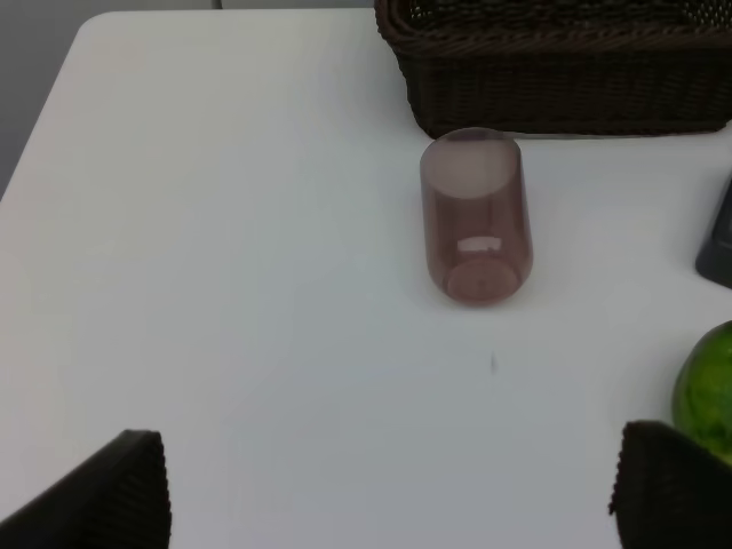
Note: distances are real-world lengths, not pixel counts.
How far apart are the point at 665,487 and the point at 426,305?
31.9cm

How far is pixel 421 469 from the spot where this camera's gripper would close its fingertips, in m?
0.248

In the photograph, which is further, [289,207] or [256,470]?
[289,207]

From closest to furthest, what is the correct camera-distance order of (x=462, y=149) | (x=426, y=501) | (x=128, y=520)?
(x=128, y=520), (x=426, y=501), (x=462, y=149)

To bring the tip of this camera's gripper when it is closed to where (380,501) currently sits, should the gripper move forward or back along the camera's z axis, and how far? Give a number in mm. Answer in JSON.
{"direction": "forward", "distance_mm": 227}

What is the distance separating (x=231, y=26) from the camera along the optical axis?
0.615m

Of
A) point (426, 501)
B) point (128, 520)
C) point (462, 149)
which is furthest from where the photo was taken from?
point (462, 149)

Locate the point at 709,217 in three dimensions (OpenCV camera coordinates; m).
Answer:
(0.223, -0.040, 0.464)

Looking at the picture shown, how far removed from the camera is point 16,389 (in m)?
0.396

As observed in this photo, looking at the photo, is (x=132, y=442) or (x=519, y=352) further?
(x=519, y=352)

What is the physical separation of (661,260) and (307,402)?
0.790ft

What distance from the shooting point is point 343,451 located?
0.368 meters

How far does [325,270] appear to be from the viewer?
17.47 inches

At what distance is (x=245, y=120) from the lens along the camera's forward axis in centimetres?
53.7

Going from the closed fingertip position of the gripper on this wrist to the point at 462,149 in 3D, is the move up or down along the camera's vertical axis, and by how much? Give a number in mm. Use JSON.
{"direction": "up", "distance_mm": 110}

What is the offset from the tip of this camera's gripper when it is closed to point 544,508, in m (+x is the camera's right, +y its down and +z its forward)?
(0.082, 0.084, 0.224)

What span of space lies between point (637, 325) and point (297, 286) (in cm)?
20.6

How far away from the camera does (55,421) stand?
1.256 feet

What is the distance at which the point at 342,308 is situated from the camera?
0.425 meters

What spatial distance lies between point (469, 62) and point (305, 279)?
17.1 cm

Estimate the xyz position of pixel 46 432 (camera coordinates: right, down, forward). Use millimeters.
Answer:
(-176, 83, 379)

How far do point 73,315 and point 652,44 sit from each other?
38.1 cm

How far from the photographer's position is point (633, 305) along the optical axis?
42.2 centimetres

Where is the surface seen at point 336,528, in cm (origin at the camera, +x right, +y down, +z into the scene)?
(-1.7, 12.3, 34.3)

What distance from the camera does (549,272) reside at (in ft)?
1.439

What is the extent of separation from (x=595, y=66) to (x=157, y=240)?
30.4cm

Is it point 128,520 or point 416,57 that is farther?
point 416,57
